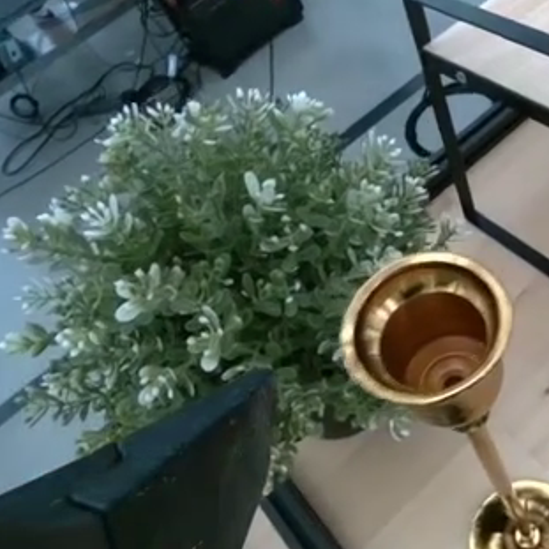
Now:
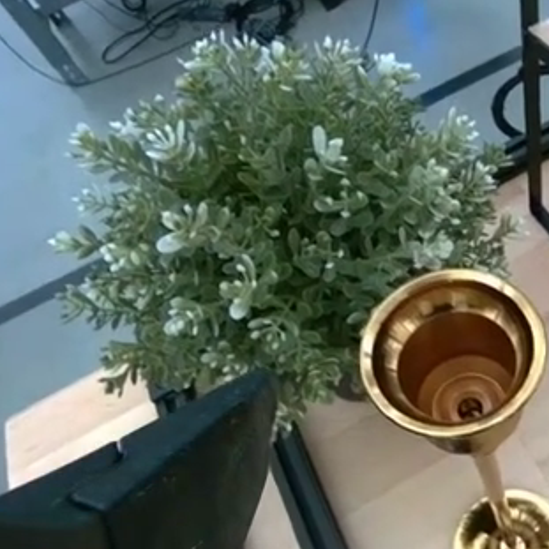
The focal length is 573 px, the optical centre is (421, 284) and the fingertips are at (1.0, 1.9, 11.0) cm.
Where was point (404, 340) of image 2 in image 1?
[381, 327]
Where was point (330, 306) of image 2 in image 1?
[298, 342]
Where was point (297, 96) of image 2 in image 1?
[221, 149]
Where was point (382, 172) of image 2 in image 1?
[318, 203]
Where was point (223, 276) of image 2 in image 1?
[187, 334]
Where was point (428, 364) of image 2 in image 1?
[408, 350]
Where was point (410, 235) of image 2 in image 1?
[359, 256]
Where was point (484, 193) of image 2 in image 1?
[418, 204]
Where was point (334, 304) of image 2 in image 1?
[301, 340]
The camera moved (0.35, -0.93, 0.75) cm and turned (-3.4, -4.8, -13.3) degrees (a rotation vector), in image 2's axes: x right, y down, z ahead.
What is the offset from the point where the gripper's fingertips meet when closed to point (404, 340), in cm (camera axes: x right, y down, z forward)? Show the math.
Match in image 1: (381, 327)
Lens distortion: small
Corrected for the turn = (381, 327) rotated by (3.4, 4.8, 13.3) degrees = (424, 288)
Shift in y = 288 - 340 = -52 px
Pixels from centre = 288 - 284 = 4 px
Depth = (focal length × move down - pixels from centre × move ahead) / shift = (573 × (-0.93) - 4 × 0.75) / (-52) = (-532.89 - 3) / (-52) = -535.89 / (-52) = 10.3 cm
Right of the camera = (x - centre x) × depth / focal length = (404 - 421) × 10.3 / 573 = -0.3 cm
Down from the camera = (y - centre y) × depth / focal length = (340 - 284) × 10.3 / 573 = 1.0 cm
Offset = (right, down, depth) - fingertips = (-0.3, 1.0, 10.3) - (1.0, 1.9, 11.0) = (-1.3, -0.9, -0.7) cm
If I closed now, would that point be between the fingertips? maybe
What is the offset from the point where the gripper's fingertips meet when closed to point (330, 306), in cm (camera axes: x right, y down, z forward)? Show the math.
Match in image 1: (298, 342)
Lens distortion: small
Corrected for the turn = (298, 342) rotated by (3.4, 4.8, 13.3) degrees = (341, 284)
Shift in y = 284 - 306 = -22 px
Pixels from centre = 284 - 284 = 0 px
Depth = (focal length × move down - pixels from centre × move ahead) / shift = (573 × (-0.93) - 0 × 0.75) / (-22) = (-532.89 - 0) / (-22) = -532.89 / (-22) = 24.2 cm
Right of the camera = (x - centre x) × depth / focal length = (330 - 421) × 24.2 / 573 = -3.8 cm
Down from the camera = (y - centre y) × depth / focal length = (306 - 284) × 24.2 / 573 = 0.9 cm
Offset = (right, down, depth) - fingertips = (-3.8, 0.9, 24.2) - (1.0, 1.9, 11.0) = (-4.8, -1.0, 13.2) cm
If I closed now, would that point be between the fingertips? no
